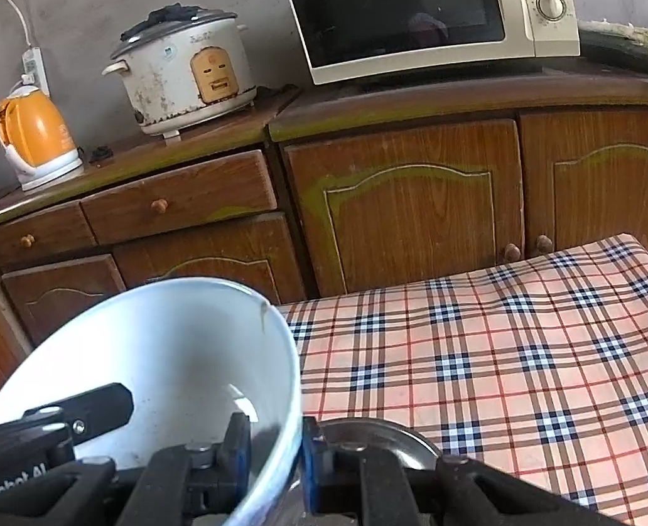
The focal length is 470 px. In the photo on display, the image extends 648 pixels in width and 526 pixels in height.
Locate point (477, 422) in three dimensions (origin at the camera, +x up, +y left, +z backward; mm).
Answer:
(-156, -159, -438)

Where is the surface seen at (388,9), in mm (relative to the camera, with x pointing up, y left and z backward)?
(405, -113, -666)

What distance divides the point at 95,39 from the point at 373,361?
117.7 centimetres

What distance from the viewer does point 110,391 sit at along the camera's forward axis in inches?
6.24

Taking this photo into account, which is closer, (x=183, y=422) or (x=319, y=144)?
(x=183, y=422)

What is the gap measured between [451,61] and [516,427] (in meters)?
0.553

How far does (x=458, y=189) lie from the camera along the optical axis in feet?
2.340

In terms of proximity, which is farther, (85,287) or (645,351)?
(85,287)

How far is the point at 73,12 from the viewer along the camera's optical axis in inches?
42.31

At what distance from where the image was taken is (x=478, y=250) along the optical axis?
0.755 metres

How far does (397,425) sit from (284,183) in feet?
1.560

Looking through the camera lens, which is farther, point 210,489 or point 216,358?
point 216,358

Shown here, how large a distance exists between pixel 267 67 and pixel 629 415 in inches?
42.30

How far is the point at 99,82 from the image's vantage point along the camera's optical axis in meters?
1.177

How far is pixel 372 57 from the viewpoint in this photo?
0.708 metres

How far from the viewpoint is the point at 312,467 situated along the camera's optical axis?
0.313 feet

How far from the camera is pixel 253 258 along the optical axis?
0.837 meters

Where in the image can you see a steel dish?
[383, 442]
